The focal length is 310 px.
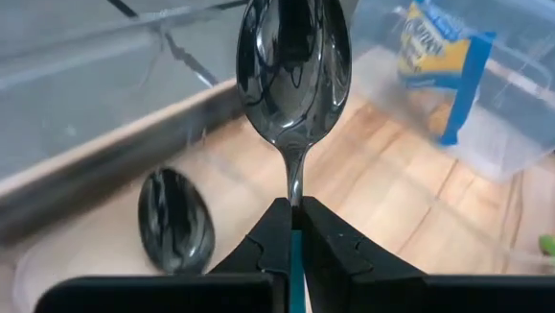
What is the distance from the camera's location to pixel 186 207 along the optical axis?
173mm

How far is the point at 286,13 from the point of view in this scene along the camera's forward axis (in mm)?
98

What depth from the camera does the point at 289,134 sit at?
0.105 m

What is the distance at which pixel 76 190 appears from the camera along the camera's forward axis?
0.174 metres

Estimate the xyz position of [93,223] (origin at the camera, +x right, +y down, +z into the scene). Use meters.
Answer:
(-0.109, 0.039, 0.180)

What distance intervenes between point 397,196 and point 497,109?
13.1 cm

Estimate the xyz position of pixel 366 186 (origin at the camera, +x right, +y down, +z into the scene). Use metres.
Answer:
(0.075, 0.025, 0.263)

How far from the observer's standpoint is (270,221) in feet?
0.277

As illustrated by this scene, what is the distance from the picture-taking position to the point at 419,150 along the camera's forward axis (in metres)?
0.319

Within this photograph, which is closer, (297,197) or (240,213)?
(297,197)

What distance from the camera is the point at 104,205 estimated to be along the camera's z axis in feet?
0.610

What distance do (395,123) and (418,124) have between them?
0.024m

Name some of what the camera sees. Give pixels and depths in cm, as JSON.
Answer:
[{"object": "spoon", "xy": [292, 60], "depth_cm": 10.1}]

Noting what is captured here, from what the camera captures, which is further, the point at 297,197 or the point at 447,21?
the point at 447,21

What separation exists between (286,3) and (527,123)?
0.294m

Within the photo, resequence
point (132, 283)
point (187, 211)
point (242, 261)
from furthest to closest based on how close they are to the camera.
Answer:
point (187, 211) > point (242, 261) > point (132, 283)

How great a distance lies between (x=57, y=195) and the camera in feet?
0.556
